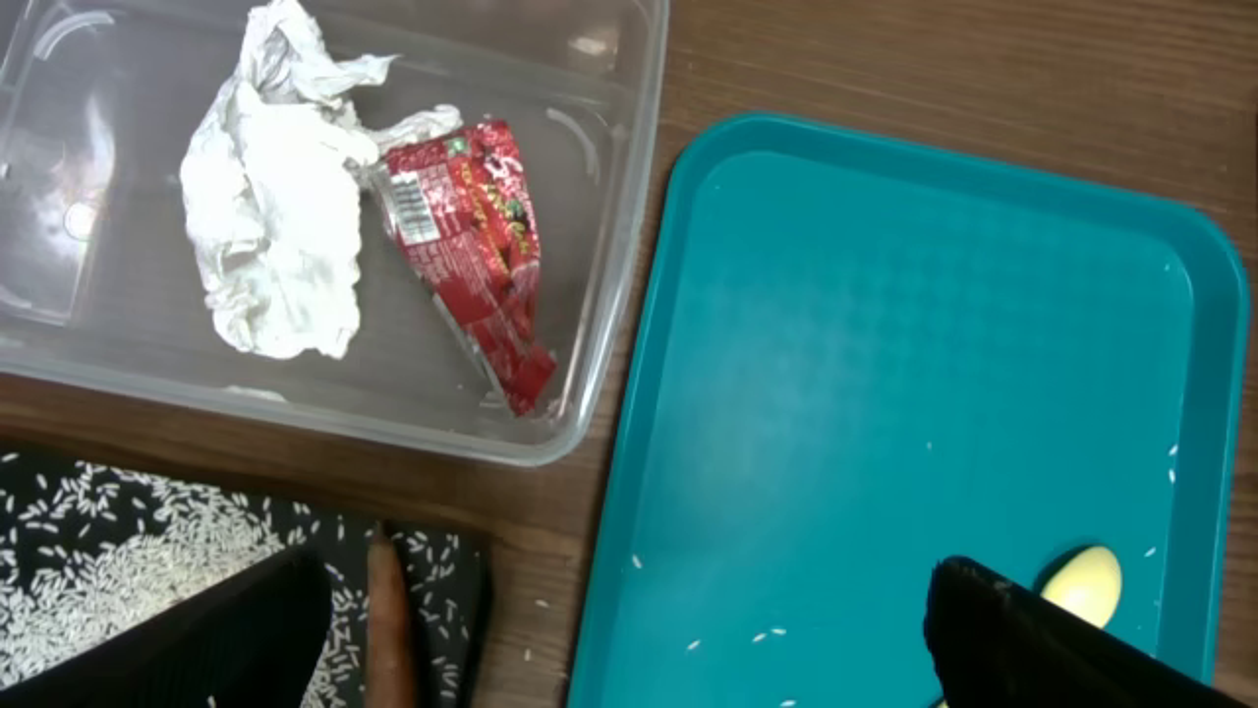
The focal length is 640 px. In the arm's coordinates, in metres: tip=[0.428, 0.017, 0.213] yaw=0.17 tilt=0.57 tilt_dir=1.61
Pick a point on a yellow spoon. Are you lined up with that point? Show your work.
Yellow spoon: at (1086, 587)
Spot straight below the gripper: (592, 474)
Error right in the picture ≈ 0.241 m
Error up in the picture ≈ -0.054 m
Picture right, in the arm's axes = (cos(yaw), sin(yaw)) = (cos(0.17), sin(0.17)) = (0.986, 0.169)
Picture up, in the arm's axes = (-sin(yaw), cos(yaw)) = (-0.169, 0.986)
Move = error right × picture right + error up × picture up = 0.241 × (0.986, 0.169) + (-0.054) × (-0.169, 0.986) = (0.247, -0.013) m
New position = tip + move = (0.428, 0.017) + (0.247, -0.013) = (0.675, 0.004) m
Distance to move = √(0.247² + (-0.013)²) = 0.247 m
Lined up (within 0.02 m)? 0.247 ≥ 0.02, so no
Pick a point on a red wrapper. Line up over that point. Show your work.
Red wrapper: at (453, 189)
Spot straight below the gripper: (592, 474)
Error right in the picture ≈ -0.067 m
Error up in the picture ≈ 0.131 m
Picture right, in the arm's axes = (cos(yaw), sin(yaw)) = (cos(0.17), sin(0.17)) = (0.986, 0.169)
Picture up, in the arm's axes = (-sin(yaw), cos(yaw)) = (-0.169, 0.986)
Move = error right × picture right + error up × picture up = -0.067 × (0.986, 0.169) + 0.131 × (-0.169, 0.986) = (-0.088, 0.118) m
New position = tip + move = (0.428, 0.017) + (-0.088, 0.118) = (0.340, 0.135) m
Distance to move = √((-0.088)² + 0.118²) = 0.147 m
Lined up already (within 0.02 m)? 0.147 ≥ 0.02, so no
